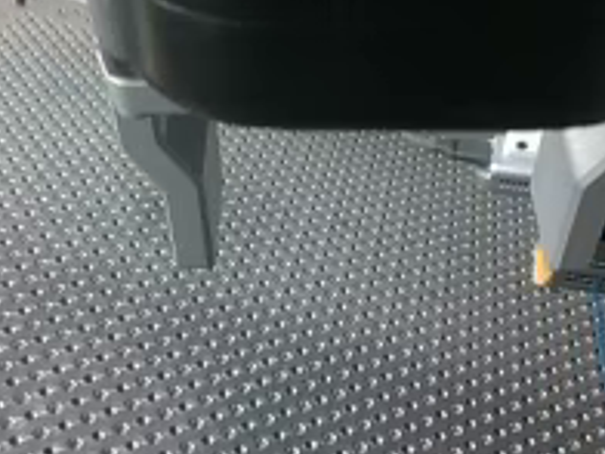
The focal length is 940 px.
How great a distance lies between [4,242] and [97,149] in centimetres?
14.9

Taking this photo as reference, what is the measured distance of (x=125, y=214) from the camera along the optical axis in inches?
28.38

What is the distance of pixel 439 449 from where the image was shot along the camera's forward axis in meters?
0.60

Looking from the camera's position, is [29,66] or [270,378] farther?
[29,66]

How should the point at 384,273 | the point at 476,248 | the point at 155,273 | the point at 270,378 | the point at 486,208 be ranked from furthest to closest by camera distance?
the point at 486,208
the point at 476,248
the point at 384,273
the point at 155,273
the point at 270,378

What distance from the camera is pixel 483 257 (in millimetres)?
790

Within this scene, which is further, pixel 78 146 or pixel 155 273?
pixel 78 146

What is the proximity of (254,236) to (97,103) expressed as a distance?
0.717 feet

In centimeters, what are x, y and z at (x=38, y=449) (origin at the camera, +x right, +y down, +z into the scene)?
(-14.6, 12.3, 52.6)

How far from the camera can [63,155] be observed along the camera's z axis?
766mm

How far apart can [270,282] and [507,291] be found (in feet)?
0.66

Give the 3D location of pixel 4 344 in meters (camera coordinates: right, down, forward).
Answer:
(-0.183, 0.072, 0.583)

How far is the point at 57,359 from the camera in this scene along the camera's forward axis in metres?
0.58

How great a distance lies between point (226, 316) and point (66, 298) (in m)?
0.11

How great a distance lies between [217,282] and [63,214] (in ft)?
0.42

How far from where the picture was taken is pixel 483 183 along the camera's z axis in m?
0.90

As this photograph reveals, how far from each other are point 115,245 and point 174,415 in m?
0.17

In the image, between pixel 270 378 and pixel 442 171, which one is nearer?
pixel 270 378

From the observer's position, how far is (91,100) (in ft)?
2.78

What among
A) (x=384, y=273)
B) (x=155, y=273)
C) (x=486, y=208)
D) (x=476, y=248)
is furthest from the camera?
(x=486, y=208)

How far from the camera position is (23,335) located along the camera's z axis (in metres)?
0.59

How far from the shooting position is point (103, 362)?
1.934 feet

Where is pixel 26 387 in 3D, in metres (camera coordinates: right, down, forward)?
(-0.163, 0.095, 0.560)
